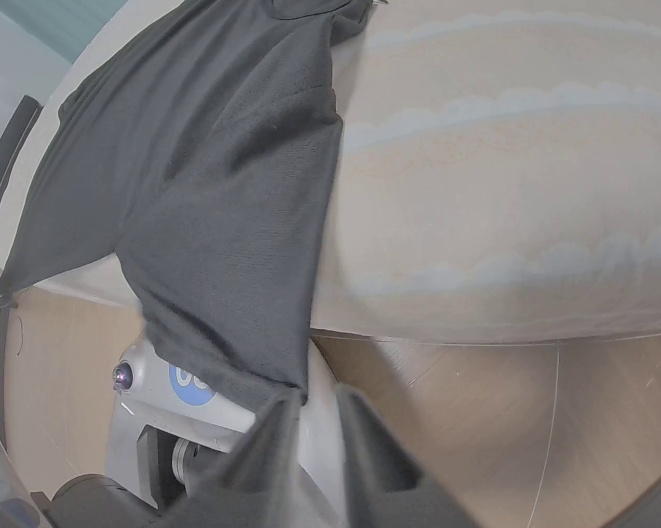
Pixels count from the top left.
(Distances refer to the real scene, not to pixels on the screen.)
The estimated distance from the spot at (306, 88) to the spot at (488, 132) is 8.9 cm.
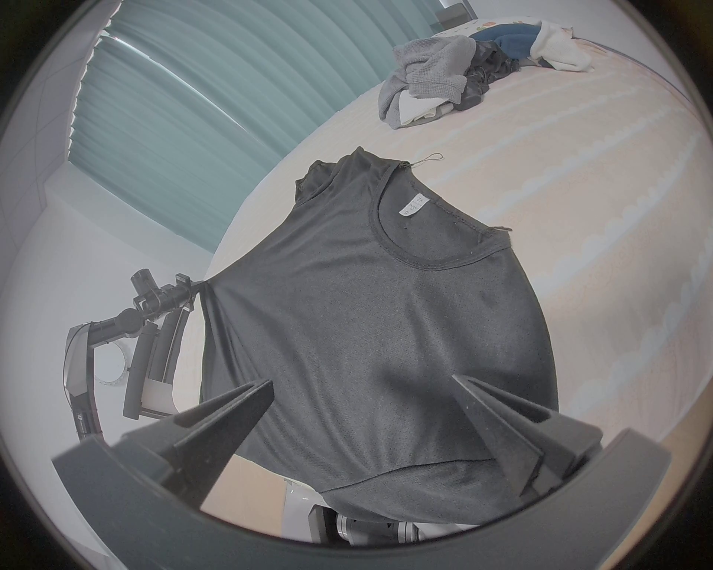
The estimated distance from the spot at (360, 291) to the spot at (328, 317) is 4.4 cm.
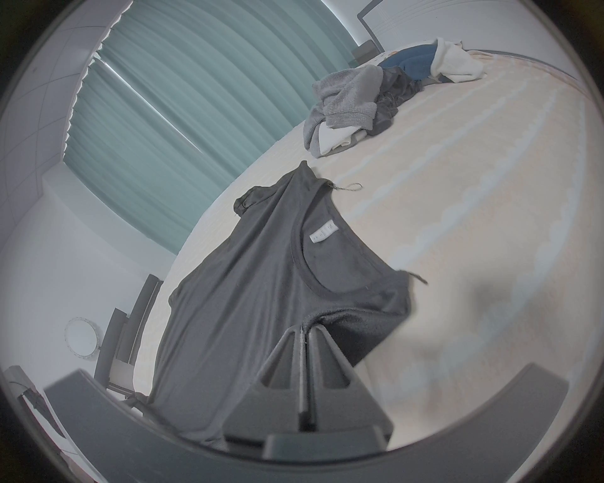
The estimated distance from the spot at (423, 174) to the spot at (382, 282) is 12.5 cm.
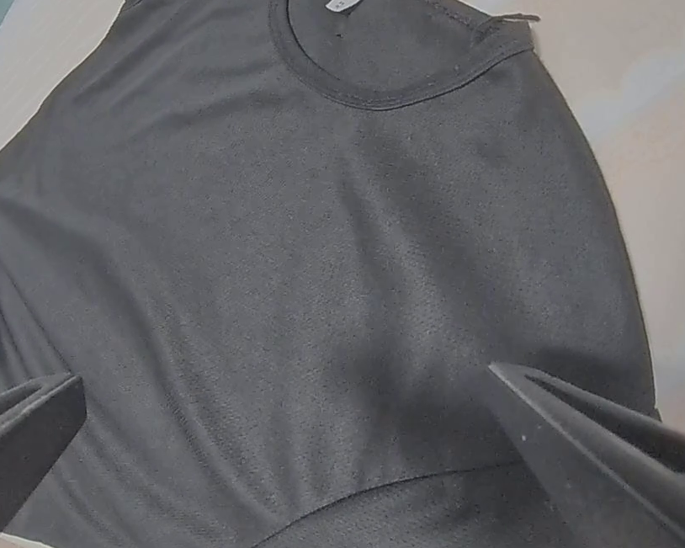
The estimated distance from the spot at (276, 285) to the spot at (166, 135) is 13.6 cm.
